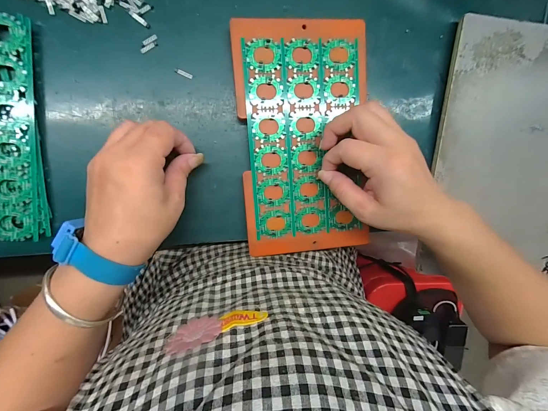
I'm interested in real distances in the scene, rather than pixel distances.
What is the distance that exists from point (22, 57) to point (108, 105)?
3.02 inches

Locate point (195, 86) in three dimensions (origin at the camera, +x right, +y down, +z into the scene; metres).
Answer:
(-0.081, -0.123, 0.257)

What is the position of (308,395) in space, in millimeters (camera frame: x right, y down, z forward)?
(18, 98, 127)

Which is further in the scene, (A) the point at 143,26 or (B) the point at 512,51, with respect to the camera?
(B) the point at 512,51

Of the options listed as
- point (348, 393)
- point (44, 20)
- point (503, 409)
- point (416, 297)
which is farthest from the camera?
point (416, 297)

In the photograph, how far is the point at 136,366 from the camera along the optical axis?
16.0 cm

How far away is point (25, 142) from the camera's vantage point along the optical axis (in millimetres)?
231

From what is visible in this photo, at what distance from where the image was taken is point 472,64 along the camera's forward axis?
11.05 inches

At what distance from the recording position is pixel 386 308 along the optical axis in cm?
62.6

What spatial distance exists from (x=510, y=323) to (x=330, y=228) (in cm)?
20.3

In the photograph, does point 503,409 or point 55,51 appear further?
point 55,51

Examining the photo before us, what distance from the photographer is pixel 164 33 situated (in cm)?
24.7

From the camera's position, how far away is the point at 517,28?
28.0 centimetres

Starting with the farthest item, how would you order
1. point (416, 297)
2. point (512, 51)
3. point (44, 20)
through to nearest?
point (416, 297), point (512, 51), point (44, 20)

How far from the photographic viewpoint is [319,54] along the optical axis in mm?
256

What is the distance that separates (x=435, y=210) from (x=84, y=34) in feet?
1.188

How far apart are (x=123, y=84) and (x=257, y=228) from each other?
0.647ft

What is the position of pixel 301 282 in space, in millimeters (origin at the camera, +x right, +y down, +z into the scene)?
(26, 74, 236)

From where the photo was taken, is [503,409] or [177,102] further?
[177,102]

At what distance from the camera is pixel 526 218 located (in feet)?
1.067

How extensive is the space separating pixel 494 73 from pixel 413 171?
0.202 meters

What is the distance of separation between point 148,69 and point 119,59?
0.027 meters

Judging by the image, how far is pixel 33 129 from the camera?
0.234 meters
